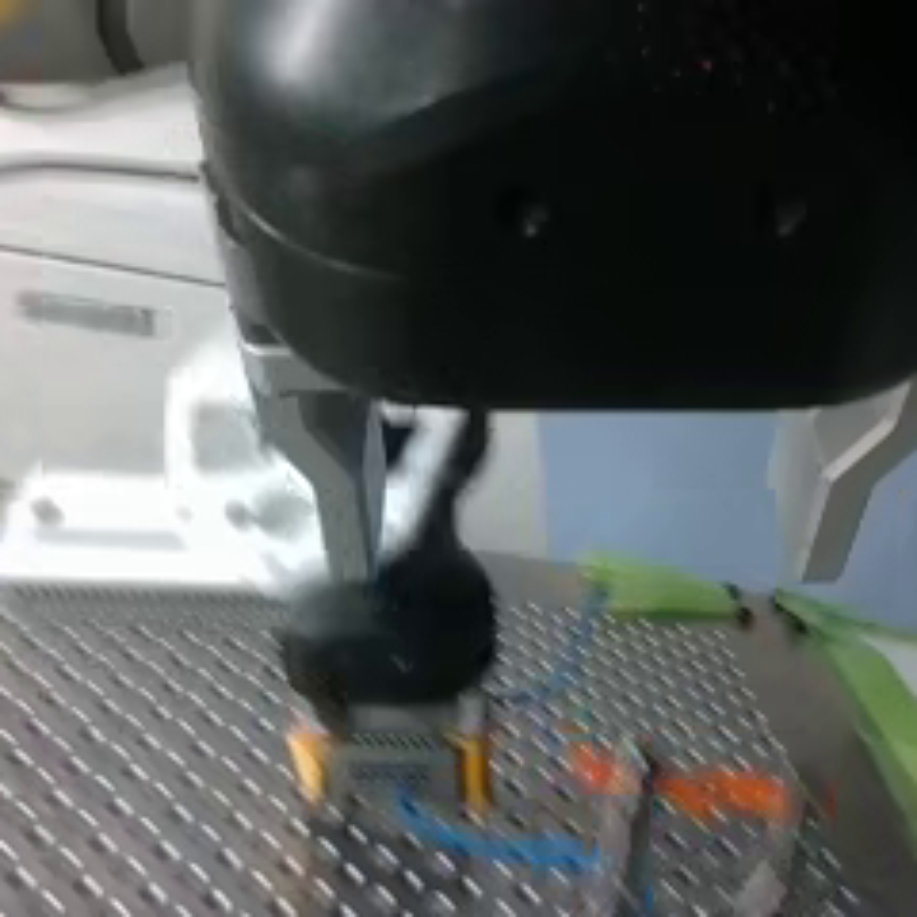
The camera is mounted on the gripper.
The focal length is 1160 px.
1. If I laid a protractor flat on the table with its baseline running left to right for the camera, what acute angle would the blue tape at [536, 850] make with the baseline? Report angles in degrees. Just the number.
2
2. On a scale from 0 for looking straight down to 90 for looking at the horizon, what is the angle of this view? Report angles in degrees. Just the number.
71
